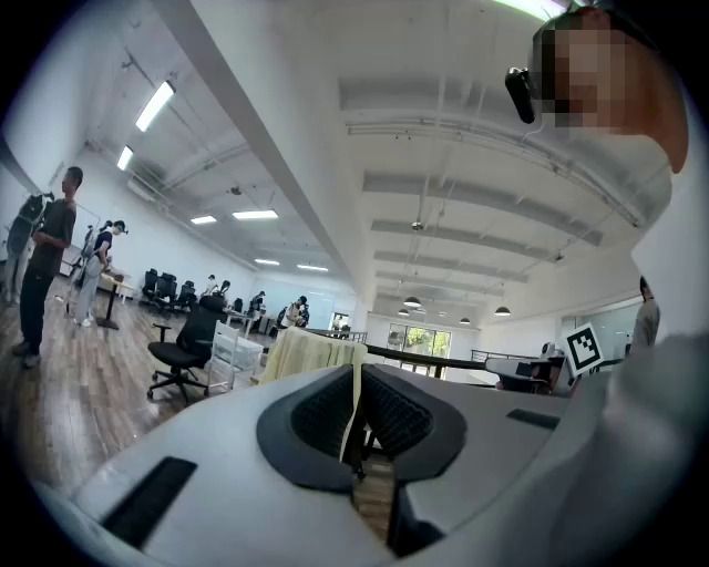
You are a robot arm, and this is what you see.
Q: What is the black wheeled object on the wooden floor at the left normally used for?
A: It is an office chair, used for sitting on.
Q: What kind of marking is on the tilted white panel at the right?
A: A black-and-white square fiducial marker
Q: How far away does the garment seen at <309, 352> sit from the point where this was shot? No need to be exact. Say it as you would aloud.
A: Two feet.
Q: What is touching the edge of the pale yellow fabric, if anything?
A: Your gripper's dark jaws
